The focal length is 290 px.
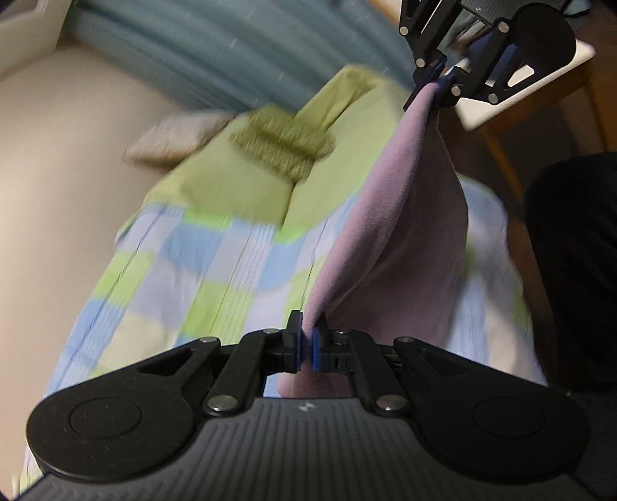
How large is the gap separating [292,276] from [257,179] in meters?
0.567

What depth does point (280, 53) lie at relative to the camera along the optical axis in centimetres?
136.6

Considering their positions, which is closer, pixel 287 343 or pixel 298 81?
pixel 287 343

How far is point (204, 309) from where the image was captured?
688 millimetres

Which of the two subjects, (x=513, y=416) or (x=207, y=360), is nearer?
(x=513, y=416)

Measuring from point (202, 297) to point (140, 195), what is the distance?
73.6 cm

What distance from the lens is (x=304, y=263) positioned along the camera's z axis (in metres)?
0.651

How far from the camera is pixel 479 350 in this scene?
0.256m

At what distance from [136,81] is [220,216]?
53.21 inches

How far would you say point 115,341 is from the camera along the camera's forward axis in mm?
528

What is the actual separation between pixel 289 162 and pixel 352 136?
0.935ft

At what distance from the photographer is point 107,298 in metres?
0.585

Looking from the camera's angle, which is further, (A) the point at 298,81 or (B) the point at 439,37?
(A) the point at 298,81

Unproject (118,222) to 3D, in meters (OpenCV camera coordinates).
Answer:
(-0.788, -0.118, 1.003)

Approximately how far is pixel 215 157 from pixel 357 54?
986 mm

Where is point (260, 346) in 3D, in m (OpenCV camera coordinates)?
(-0.017, 0.032, 0.094)

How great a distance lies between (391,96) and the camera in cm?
115.6

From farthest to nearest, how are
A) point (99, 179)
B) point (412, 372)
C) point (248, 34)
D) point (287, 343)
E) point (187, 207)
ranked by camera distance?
point (248, 34)
point (99, 179)
point (187, 207)
point (287, 343)
point (412, 372)

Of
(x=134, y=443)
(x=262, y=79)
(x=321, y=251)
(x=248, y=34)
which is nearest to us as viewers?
(x=134, y=443)

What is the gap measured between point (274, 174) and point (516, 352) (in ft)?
3.586

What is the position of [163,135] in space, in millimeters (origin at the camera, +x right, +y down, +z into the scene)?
(-674, -536, 1134)

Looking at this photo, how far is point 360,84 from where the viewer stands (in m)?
1.297

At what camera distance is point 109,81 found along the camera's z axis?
1.194 m
